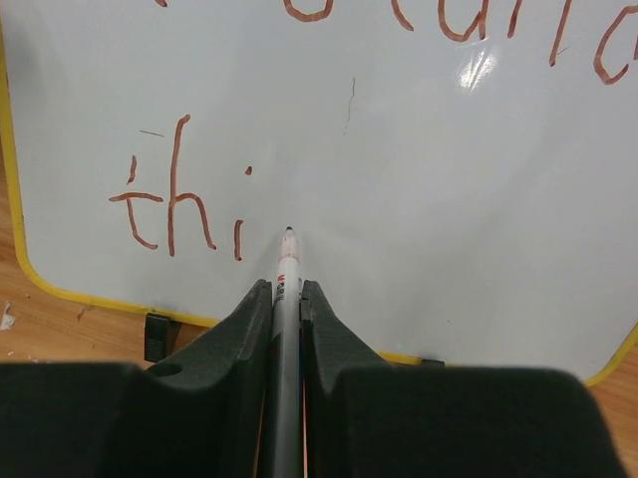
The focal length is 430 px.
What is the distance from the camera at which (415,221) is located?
21.3cm

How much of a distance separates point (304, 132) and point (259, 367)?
0.123 meters

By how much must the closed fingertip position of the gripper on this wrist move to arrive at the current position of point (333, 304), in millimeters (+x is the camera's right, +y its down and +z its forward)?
(18, 17, 89)

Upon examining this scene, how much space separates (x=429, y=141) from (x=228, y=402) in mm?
161

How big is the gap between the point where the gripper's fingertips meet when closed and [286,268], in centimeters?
1.0

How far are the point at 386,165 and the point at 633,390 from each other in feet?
0.835

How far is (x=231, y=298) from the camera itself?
0.237 metres

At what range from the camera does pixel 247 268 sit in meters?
0.227

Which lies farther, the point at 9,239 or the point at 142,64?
the point at 9,239

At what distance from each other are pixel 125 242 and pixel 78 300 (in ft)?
0.173

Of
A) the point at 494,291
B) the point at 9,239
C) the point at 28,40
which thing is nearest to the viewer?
the point at 28,40

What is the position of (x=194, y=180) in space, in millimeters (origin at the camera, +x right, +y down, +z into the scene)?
(-60, -28, 205)

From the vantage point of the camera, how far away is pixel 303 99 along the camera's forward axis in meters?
0.186

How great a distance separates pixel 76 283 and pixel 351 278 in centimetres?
15.2

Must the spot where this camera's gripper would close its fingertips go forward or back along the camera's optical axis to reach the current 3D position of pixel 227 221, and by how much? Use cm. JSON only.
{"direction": "forward", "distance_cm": 6.6}

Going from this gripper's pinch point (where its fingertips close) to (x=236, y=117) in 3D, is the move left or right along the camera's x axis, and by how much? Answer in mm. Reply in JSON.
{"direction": "left", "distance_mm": 27}

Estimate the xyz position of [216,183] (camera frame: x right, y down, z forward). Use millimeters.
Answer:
(-49, -27, 205)

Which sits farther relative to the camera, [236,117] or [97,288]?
[97,288]

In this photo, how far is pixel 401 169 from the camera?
20.1 centimetres

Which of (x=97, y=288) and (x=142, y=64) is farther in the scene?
(x=97, y=288)

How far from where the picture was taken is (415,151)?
196 mm

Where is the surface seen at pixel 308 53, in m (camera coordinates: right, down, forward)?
(-0.004, -0.077, 0.177)

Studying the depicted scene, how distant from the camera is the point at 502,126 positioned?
19.1 centimetres

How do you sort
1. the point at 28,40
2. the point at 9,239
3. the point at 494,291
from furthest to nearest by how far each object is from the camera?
the point at 9,239, the point at 494,291, the point at 28,40

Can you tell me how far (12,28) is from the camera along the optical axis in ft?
0.570

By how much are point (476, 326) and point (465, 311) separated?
1.3cm

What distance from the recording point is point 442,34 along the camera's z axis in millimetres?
174
